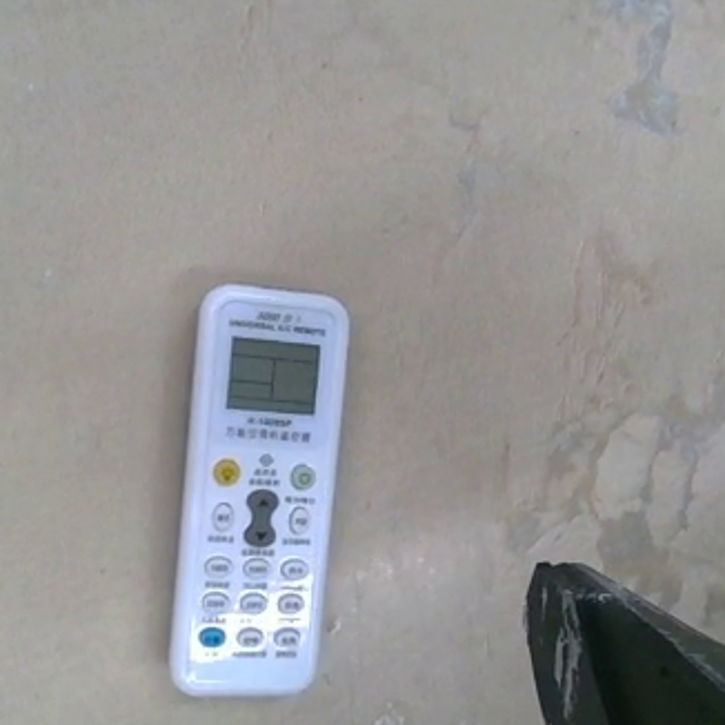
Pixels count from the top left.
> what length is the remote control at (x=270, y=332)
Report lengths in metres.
Roughly 0.129 m.
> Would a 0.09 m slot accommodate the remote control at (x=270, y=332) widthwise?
Yes.
